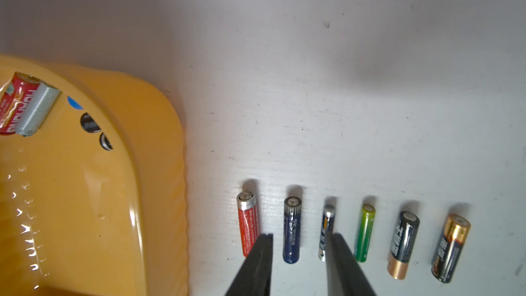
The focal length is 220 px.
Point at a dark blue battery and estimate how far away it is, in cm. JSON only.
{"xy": [293, 201], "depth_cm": 16.4}
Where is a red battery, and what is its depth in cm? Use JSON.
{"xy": [247, 201], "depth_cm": 16.0}
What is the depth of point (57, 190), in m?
0.174
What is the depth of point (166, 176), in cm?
13.1
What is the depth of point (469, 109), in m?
0.151
